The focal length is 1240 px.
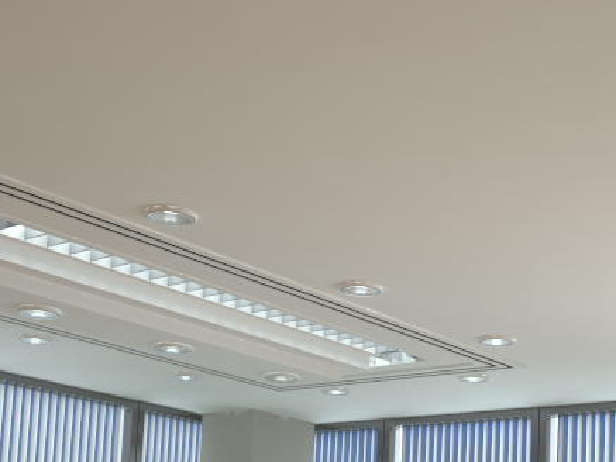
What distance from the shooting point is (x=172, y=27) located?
3.84m

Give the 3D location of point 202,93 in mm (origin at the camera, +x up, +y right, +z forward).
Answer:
(439, -343, 4276)

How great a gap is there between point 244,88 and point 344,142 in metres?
0.54

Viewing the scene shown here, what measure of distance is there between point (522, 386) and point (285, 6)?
563 cm

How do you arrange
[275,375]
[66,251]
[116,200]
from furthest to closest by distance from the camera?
[275,375], [66,251], [116,200]

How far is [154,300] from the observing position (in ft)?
21.9

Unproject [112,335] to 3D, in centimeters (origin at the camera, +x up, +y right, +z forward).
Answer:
(-59, -110, 707)

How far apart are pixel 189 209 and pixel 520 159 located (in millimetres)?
1513

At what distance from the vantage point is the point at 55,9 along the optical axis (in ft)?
12.4

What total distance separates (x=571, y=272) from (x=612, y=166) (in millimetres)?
1407

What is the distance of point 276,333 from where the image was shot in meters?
7.39

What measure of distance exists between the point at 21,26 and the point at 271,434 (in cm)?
698

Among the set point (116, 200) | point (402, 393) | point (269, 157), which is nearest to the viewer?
point (269, 157)

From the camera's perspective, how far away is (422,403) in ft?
31.8

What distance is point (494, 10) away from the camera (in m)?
3.60

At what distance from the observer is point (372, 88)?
4142mm

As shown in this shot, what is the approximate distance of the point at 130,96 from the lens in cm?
434

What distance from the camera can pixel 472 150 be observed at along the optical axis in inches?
181

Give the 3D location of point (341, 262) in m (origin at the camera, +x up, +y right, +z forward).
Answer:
(-0.15, 0.16, 6.06)

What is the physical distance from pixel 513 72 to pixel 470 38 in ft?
0.85

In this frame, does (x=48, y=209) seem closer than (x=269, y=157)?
No

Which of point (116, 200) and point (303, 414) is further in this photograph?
point (303, 414)

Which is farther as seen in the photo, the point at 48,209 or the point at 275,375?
the point at 275,375
